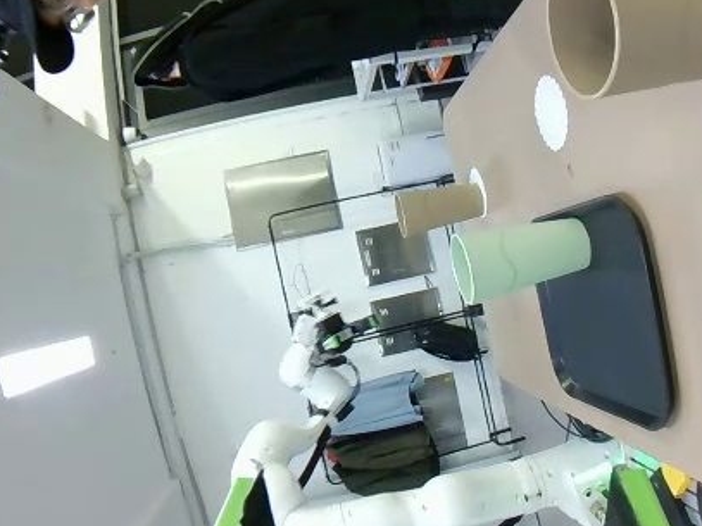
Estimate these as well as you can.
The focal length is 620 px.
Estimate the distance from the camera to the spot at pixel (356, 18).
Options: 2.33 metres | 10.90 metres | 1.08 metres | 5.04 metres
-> 2.33 metres
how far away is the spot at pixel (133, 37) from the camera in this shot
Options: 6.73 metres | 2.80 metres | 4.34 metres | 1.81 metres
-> 4.34 metres
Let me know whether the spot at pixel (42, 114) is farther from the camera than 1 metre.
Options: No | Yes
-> Yes
